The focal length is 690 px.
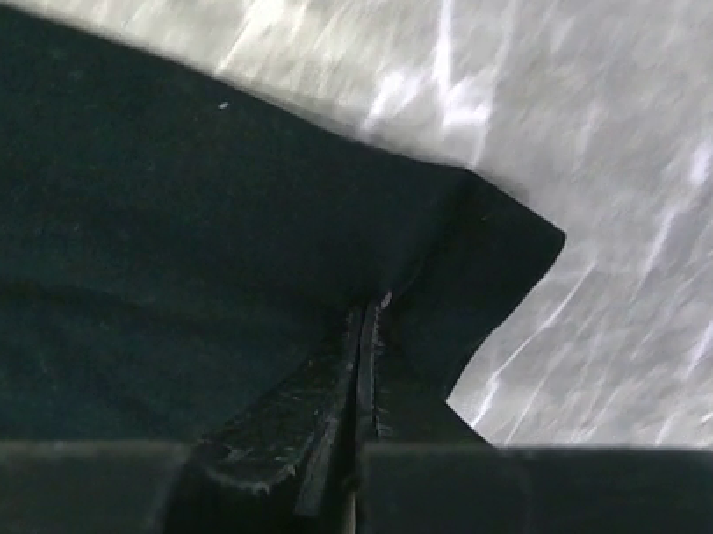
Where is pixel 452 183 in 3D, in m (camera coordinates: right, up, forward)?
(0.019, 0.017, 0.137)

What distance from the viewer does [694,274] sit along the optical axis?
0.164 m

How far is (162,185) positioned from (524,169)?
0.071 m

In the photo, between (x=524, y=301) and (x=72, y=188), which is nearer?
(x=72, y=188)

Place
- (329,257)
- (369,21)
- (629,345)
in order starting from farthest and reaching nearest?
1. (629,345)
2. (329,257)
3. (369,21)

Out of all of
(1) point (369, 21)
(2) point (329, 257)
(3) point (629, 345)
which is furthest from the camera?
(3) point (629, 345)

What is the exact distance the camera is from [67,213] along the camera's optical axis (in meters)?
0.128

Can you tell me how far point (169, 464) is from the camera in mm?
35

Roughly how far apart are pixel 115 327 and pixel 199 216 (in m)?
0.031

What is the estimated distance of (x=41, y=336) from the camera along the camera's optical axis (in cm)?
14.1

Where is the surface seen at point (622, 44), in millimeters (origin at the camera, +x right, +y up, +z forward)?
(51, 43, 128)

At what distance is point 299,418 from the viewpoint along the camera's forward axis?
88 mm

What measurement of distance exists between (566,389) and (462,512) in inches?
6.07

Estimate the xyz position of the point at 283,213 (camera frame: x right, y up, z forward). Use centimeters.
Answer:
(-1.4, 1.0, 13.4)

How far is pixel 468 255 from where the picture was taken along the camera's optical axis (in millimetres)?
148

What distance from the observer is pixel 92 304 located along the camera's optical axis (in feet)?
0.458

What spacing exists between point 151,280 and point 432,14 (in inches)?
2.91

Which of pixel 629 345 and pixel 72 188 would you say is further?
pixel 629 345

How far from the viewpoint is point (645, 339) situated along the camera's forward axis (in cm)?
17.3

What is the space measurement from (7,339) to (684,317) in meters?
0.155

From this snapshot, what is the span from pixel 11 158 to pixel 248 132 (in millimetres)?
41

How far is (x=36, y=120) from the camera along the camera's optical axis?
0.385 feet

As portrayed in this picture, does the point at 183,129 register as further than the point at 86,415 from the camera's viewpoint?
No
